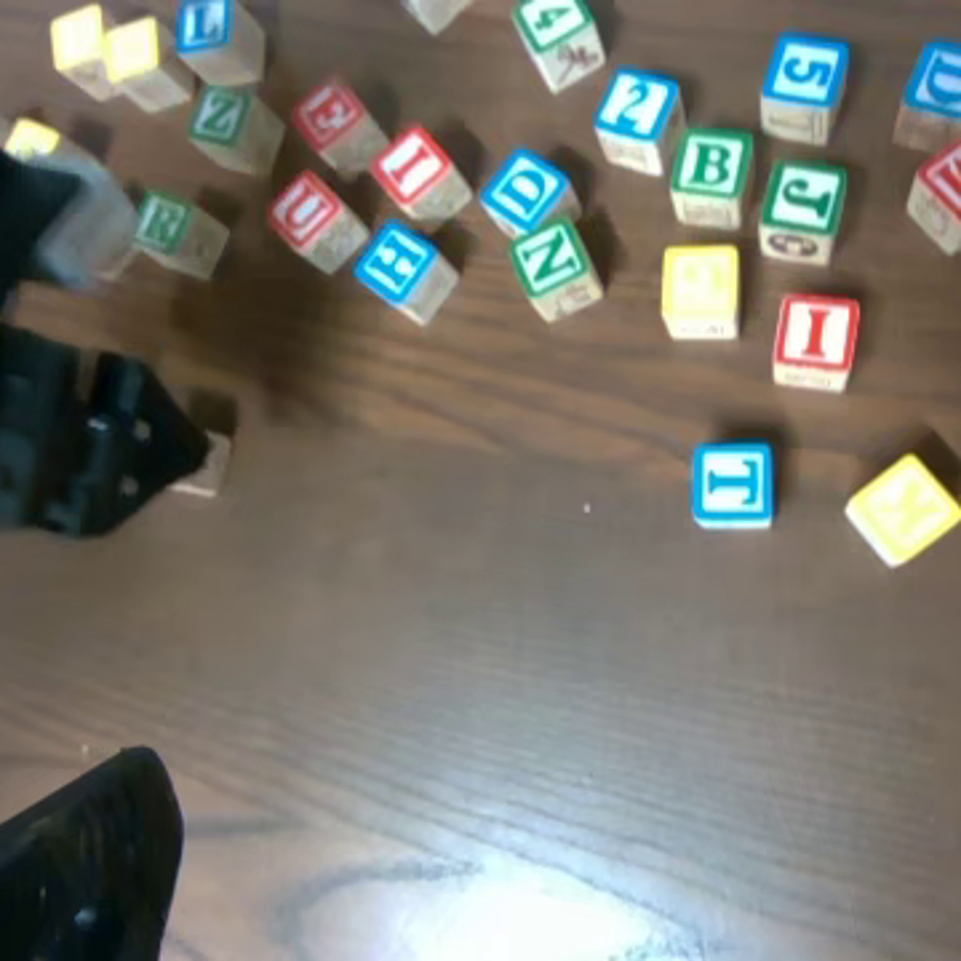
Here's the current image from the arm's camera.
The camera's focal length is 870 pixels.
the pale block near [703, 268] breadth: 30 millimetres.
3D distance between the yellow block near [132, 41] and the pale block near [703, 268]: 324 millimetres.
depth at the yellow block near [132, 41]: 440 millimetres.
